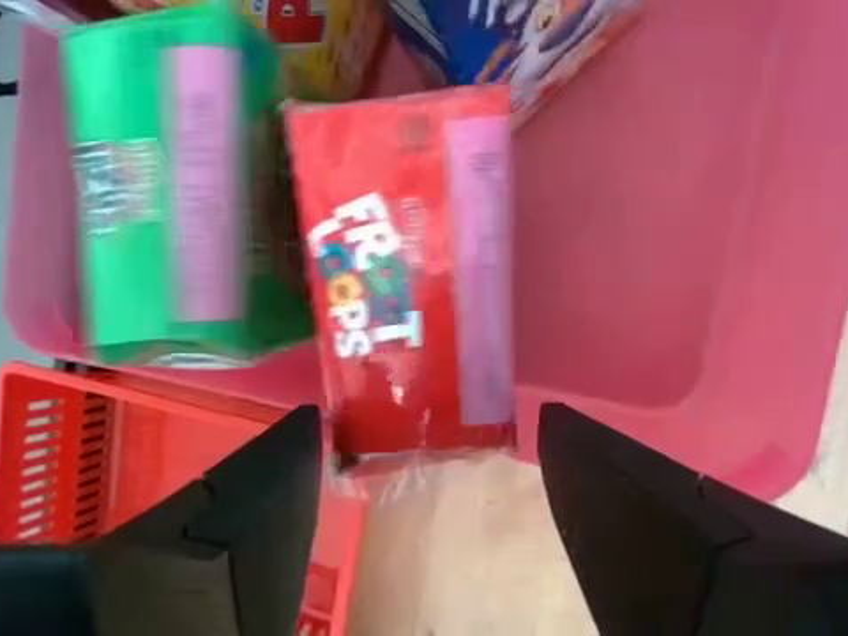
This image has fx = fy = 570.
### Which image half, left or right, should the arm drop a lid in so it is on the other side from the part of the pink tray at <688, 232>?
left

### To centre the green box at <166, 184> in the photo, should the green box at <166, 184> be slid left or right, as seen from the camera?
right

